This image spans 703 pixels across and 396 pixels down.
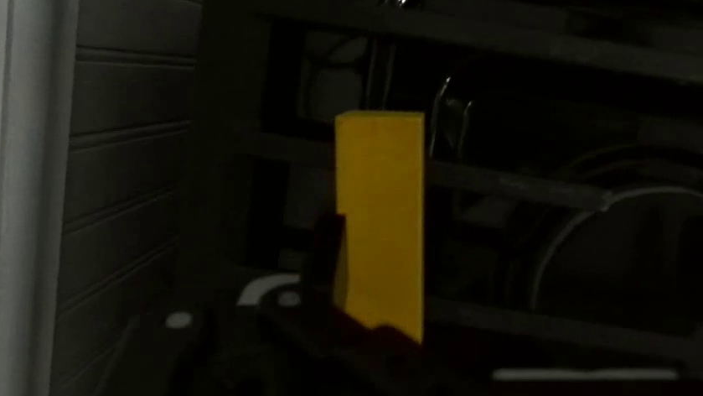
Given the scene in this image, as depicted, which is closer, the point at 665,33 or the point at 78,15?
the point at 665,33

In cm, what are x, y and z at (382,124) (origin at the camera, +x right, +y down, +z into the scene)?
(1.0, -2.3, 18.9)

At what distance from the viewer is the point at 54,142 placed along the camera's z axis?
0.967ft

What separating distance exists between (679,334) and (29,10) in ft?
0.93

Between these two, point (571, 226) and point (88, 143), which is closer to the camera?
point (571, 226)

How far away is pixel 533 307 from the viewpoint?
0.853ft

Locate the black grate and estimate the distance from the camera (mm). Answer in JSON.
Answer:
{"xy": [613, 53], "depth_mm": 200}

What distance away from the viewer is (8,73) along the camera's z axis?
25.9cm

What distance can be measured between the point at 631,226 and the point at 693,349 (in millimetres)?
53

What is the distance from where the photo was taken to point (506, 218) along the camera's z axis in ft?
0.85

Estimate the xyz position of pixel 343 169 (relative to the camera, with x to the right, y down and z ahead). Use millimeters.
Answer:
(-2, -9, 193)

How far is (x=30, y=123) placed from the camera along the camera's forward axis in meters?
0.27

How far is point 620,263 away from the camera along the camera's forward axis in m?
0.25

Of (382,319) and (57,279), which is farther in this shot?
(57,279)

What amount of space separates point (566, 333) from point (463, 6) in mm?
129

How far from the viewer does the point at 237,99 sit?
223 millimetres

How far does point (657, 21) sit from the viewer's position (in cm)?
21.9

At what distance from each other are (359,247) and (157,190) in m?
0.26
